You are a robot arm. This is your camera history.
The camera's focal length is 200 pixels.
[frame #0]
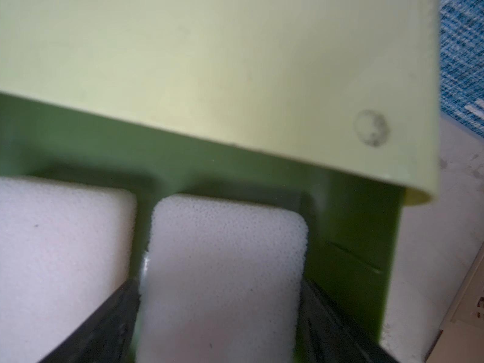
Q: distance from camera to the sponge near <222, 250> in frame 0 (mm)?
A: 90 mm
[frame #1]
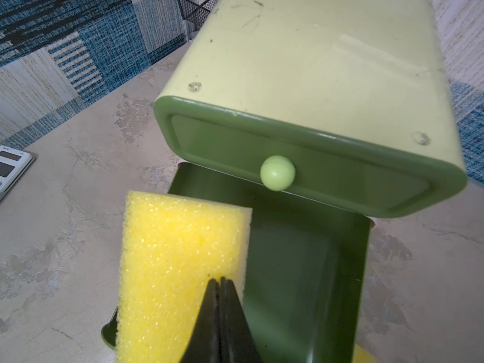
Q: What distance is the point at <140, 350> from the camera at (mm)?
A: 108 mm
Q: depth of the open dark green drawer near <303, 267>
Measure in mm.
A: 232 mm
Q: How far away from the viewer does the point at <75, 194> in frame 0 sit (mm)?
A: 87 mm
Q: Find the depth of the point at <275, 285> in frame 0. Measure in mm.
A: 93 mm
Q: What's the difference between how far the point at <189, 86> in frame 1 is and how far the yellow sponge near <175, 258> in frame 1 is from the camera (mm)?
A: 38 mm
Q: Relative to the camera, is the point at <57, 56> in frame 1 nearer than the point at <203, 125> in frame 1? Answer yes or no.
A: no
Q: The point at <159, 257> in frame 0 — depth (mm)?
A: 87 mm
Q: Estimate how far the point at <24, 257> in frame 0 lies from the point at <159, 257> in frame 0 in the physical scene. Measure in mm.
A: 63 mm
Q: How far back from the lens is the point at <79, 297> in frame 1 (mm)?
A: 265 mm
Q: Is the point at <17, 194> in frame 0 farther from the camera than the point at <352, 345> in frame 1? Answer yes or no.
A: no
